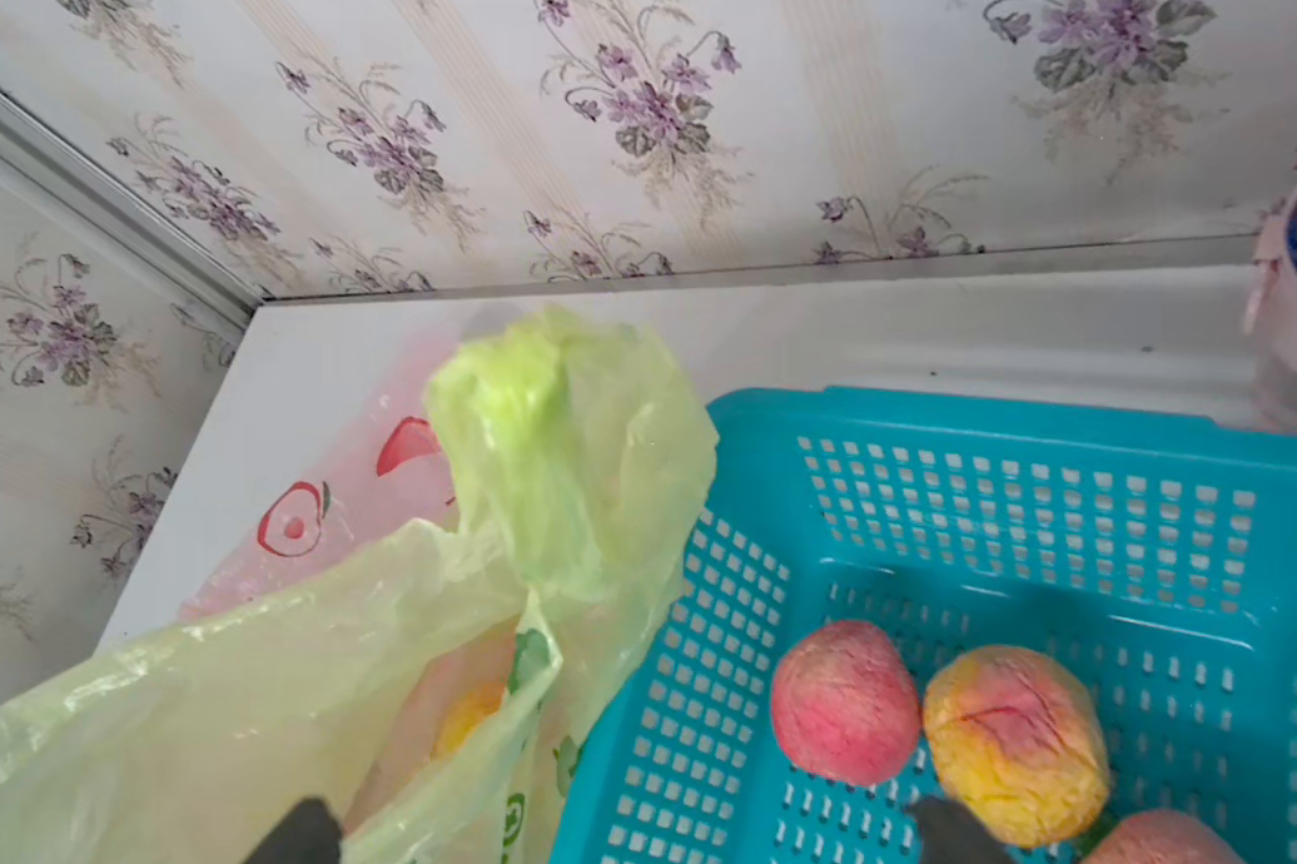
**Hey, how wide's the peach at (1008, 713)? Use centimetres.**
6.0 centimetres

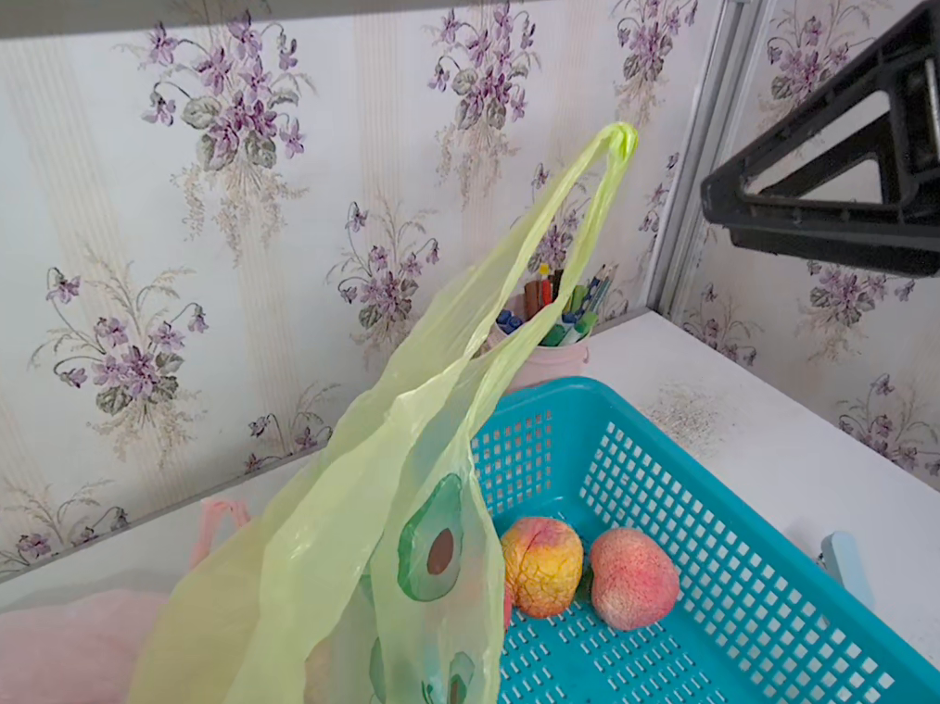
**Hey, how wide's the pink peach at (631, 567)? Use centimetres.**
6.3 centimetres

